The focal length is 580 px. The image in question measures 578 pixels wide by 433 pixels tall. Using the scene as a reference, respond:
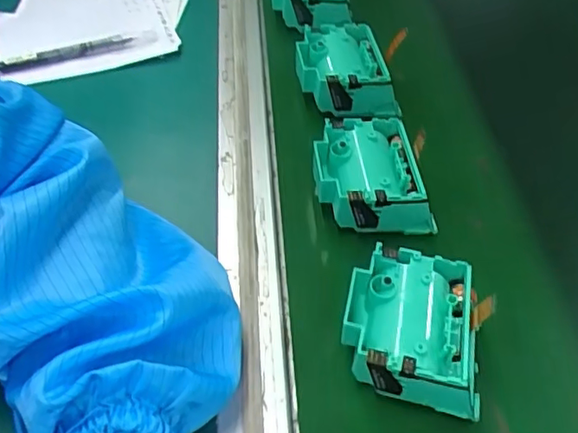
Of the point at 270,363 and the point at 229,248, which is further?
the point at 229,248

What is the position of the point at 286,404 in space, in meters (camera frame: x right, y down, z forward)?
(-0.001, 0.100, 0.305)

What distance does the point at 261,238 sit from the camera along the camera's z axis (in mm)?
380

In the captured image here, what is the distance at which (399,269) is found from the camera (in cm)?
32.3

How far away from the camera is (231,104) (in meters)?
0.474

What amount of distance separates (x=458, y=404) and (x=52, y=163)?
24.2 centimetres

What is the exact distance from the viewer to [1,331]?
0.243m

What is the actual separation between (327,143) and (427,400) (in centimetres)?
17.8

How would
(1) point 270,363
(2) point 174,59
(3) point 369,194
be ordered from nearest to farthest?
(1) point 270,363
(3) point 369,194
(2) point 174,59

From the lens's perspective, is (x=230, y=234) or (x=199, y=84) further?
(x=199, y=84)

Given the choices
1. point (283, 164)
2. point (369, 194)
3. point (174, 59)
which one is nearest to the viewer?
point (369, 194)

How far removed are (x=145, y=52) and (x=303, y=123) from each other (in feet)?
0.546

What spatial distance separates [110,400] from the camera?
242 mm

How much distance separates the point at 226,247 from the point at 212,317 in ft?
0.298

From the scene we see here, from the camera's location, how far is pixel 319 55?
482 mm

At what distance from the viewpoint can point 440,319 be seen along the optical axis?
30.4 centimetres

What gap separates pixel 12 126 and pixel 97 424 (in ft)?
0.518

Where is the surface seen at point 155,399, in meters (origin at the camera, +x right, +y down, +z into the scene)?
(-0.058, 0.079, 0.248)

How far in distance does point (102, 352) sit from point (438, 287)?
17.8cm

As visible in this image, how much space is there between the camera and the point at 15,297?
0.261m

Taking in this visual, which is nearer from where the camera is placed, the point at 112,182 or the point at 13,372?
the point at 13,372

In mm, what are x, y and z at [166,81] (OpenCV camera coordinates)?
(-105, -116, 495)

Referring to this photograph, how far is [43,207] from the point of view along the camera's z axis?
11.16 inches
